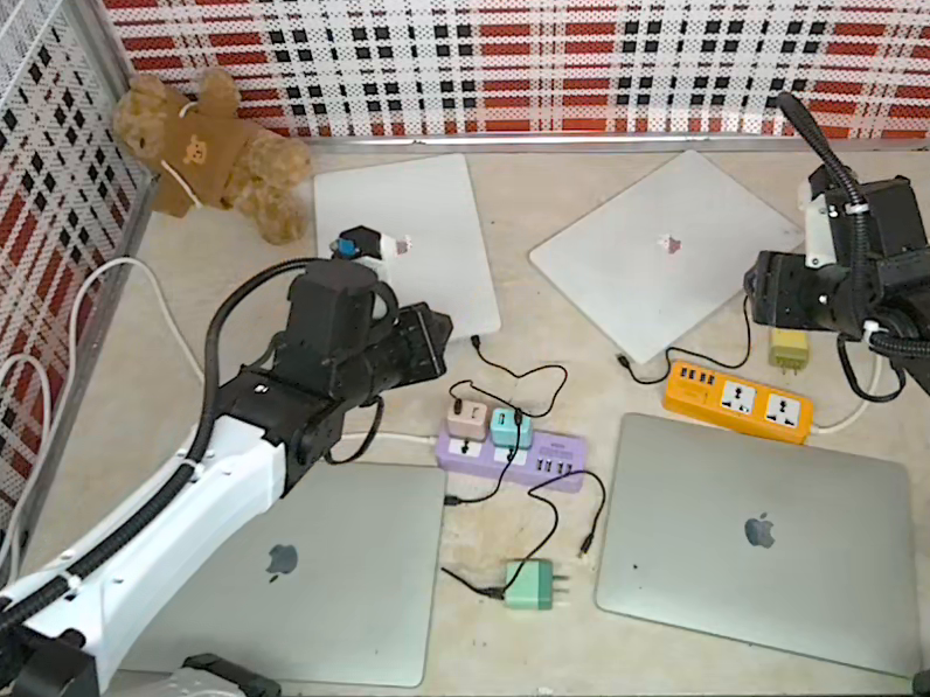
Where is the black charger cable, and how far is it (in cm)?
(542, 487), 87.9 cm
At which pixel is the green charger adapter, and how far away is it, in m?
(535, 583), 0.828 m
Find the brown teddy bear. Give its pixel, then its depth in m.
(200, 150), 1.117 m
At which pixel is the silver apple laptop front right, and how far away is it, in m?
(767, 541), 0.862 m
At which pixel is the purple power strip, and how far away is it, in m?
(548, 459), 0.902 m
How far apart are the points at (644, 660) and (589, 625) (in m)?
0.059
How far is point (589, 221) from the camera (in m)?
1.129
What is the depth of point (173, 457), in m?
0.544
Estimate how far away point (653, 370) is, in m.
1.004
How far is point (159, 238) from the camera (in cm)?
114.4
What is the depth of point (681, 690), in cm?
79.2
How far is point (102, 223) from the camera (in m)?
1.151
